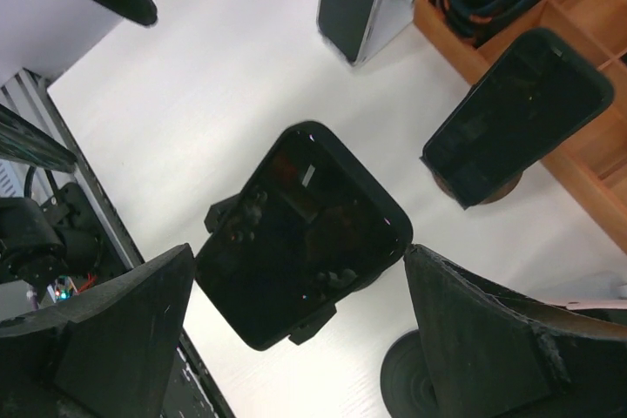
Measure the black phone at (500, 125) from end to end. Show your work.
Actual size ≈ 14.8 cm
Opposite edges: (439, 179), (581, 56)
Size in pixels = √((581 - 439)² + (179 - 56)²) = 188 px
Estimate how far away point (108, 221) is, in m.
0.498
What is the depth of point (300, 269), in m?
0.189
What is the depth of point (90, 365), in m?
0.077
